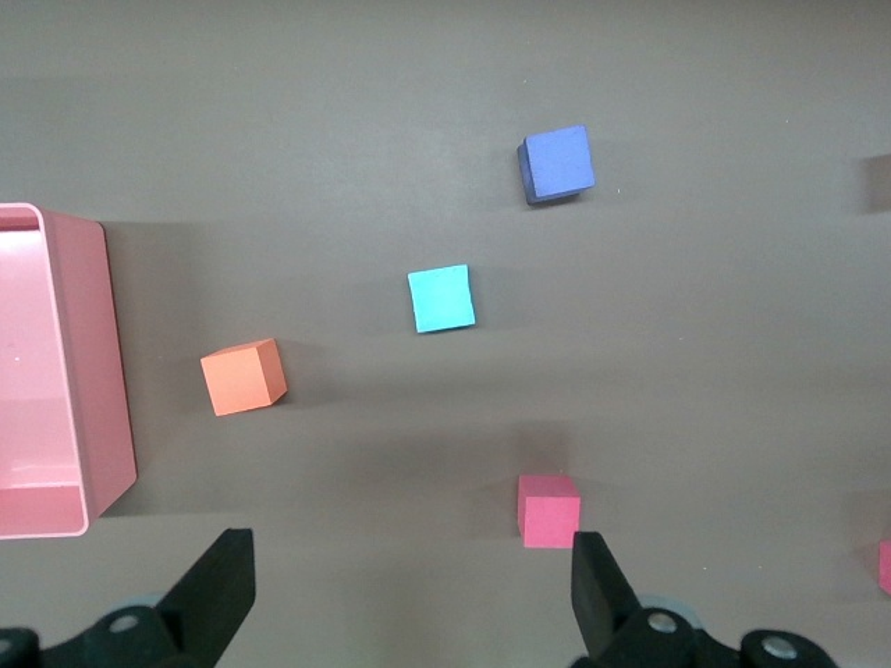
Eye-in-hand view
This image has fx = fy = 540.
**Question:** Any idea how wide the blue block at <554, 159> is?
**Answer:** 7.0 centimeters.

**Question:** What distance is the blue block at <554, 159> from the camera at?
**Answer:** 51.6 centimeters.

